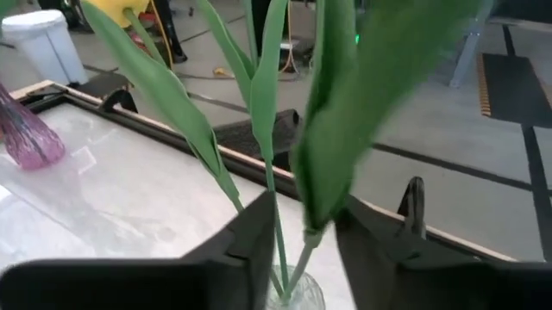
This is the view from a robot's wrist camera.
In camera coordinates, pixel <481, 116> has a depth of 207.9 cm.
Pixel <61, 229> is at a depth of 35.8 cm.
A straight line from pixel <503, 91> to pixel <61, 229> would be 304.5 cm long.
